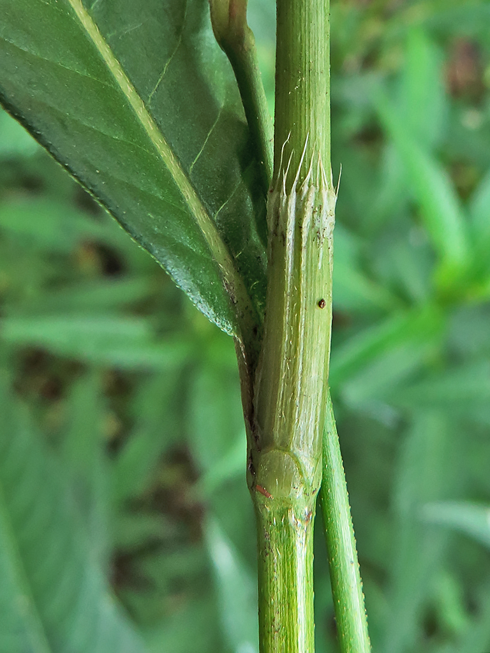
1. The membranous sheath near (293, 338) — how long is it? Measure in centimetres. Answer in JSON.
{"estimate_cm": 1.8}
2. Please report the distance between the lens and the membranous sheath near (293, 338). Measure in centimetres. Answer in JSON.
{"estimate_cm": 4.8}
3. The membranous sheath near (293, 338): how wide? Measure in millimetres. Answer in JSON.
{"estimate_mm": 3}
